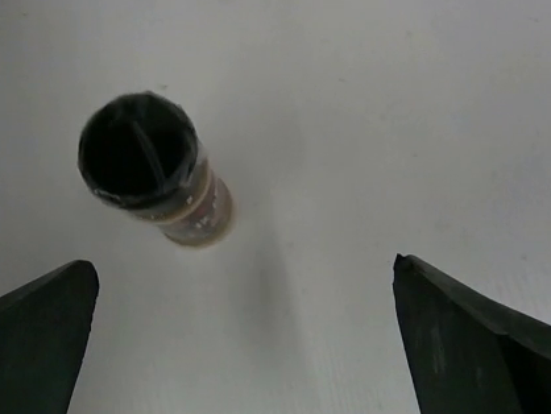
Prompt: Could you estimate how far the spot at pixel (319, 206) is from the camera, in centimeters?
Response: about 27 centimeters

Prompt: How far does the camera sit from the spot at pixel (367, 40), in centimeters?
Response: about 29 centimeters

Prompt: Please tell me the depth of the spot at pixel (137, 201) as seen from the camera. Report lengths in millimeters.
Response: about 166 millimeters

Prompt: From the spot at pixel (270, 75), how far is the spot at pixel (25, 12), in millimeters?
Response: about 154 millimeters

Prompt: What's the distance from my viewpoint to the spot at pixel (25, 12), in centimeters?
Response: about 30 centimeters

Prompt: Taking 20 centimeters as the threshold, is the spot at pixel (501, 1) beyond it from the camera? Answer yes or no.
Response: yes

